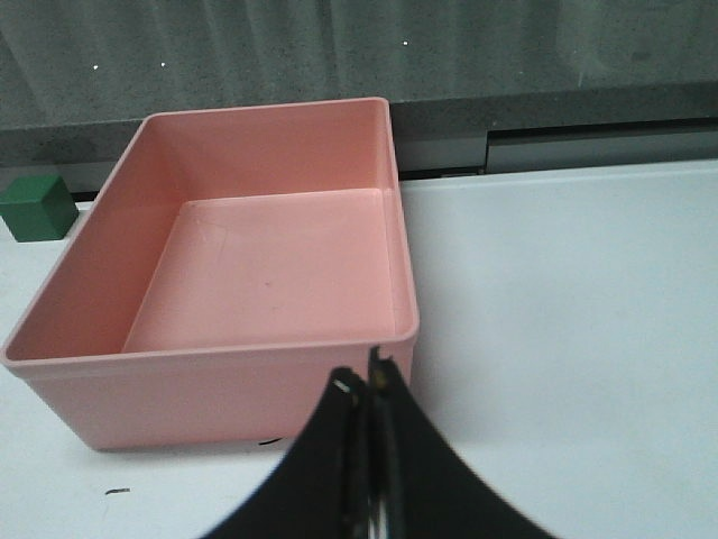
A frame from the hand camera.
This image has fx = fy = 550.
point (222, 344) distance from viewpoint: 0.438 m
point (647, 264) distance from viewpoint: 0.478 m
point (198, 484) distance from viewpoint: 0.352 m
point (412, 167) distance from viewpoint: 0.614 m
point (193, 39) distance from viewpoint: 0.729 m
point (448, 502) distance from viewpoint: 0.068 m
